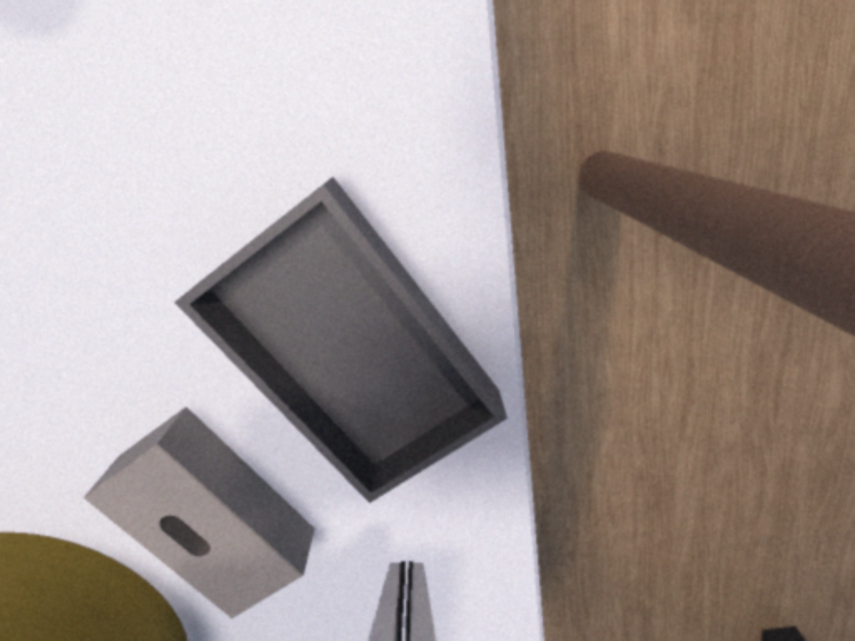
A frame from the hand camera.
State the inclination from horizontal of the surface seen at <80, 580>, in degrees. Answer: around 85°
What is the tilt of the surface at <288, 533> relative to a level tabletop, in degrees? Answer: around 90°
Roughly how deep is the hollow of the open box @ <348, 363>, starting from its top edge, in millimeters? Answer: around 16 mm
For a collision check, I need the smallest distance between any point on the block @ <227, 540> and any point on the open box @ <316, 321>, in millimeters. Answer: around 36 mm
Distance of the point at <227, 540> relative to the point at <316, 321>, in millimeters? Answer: around 81 mm
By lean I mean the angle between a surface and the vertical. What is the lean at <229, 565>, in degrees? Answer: around 90°
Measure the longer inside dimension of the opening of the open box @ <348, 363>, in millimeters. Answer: around 85 mm
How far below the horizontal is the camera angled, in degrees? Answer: around 68°
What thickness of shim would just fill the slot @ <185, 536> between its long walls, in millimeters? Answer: around 8 mm
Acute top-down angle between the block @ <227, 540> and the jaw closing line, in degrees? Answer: around 53°
